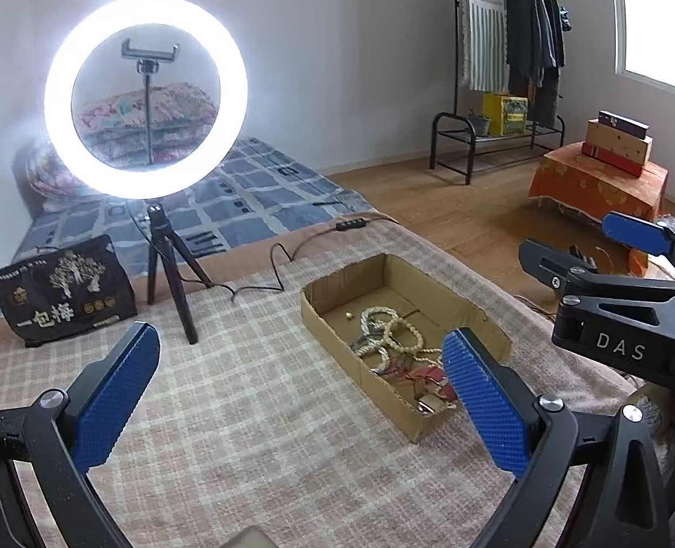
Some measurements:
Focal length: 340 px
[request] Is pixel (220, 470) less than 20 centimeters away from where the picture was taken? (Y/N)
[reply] N.
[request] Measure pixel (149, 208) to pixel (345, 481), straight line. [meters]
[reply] 0.417
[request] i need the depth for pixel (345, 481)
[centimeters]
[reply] 30.8
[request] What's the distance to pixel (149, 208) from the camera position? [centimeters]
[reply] 41.2
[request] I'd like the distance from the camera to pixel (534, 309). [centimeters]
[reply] 98.5
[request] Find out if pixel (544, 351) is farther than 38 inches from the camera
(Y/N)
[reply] N.
